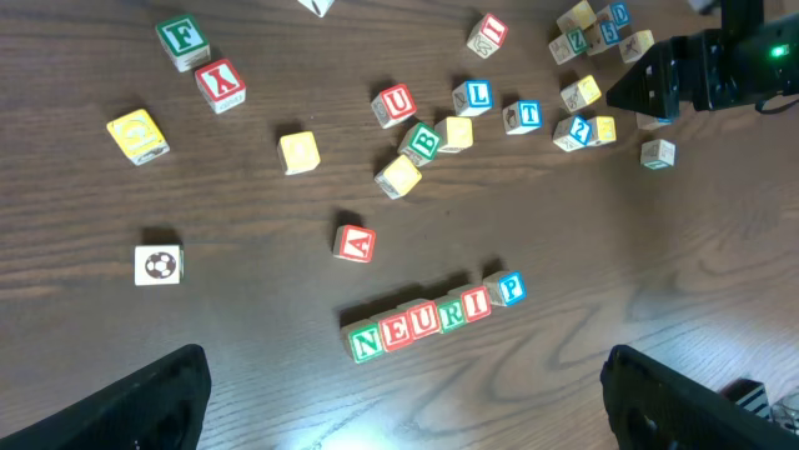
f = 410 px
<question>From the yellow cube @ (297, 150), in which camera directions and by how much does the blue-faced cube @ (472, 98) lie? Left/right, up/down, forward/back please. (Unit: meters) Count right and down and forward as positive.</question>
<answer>[+0.169, -0.070, +0.071]</answer>
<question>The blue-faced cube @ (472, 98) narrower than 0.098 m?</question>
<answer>Yes</answer>
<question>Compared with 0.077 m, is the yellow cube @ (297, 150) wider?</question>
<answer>No</answer>
